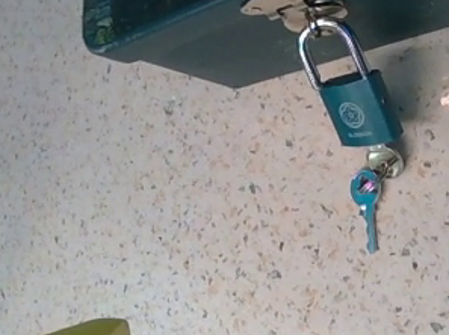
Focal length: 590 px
In the picture, is moving to the padlock from the centre a move away from or towards the right edge? -> towards
To set a sponge in the same half of the image as the padlock, should the robot put it in the left or right half? -> right
